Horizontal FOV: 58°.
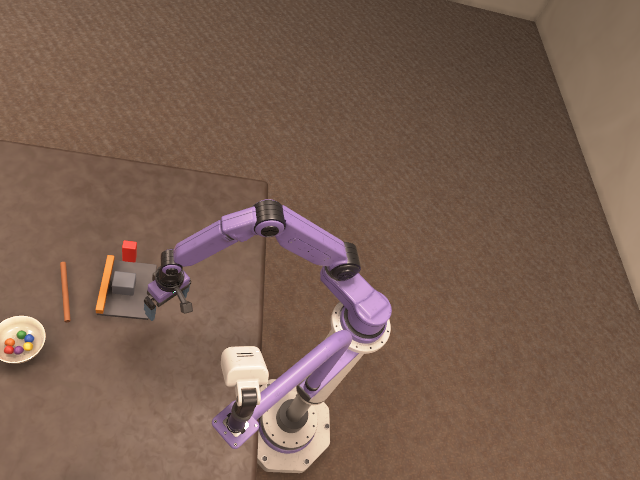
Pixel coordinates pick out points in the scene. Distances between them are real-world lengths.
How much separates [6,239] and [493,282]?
2.29 m

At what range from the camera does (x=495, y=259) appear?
3141 mm

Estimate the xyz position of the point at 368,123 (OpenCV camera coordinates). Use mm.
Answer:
(290, -697, 3470)

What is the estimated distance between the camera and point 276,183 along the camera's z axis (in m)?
3.03

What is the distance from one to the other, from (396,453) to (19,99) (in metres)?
2.46

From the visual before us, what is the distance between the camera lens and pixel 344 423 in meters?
2.42

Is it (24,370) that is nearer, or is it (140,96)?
(24,370)

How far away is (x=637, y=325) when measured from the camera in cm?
315.1

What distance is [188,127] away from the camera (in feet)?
10.10

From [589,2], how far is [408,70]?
138.1 cm

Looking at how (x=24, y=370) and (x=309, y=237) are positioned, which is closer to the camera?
(x=309, y=237)

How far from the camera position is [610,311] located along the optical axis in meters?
3.15

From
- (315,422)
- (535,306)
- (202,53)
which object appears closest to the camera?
(315,422)

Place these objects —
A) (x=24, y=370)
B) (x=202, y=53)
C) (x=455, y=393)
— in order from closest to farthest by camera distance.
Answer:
1. (x=24, y=370)
2. (x=455, y=393)
3. (x=202, y=53)

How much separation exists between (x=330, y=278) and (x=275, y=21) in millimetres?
2756

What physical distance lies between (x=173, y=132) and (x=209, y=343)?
167.3 centimetres

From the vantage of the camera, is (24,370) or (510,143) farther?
(510,143)

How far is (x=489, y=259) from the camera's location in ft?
10.27

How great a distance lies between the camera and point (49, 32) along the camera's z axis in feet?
10.47

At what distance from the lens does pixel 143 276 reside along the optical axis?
171.7 centimetres

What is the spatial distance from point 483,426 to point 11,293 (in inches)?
77.86

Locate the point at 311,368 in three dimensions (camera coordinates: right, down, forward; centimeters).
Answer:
(-1.6, 23.5, 106.1)

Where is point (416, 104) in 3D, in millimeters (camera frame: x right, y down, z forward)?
(614, -861, 3687)
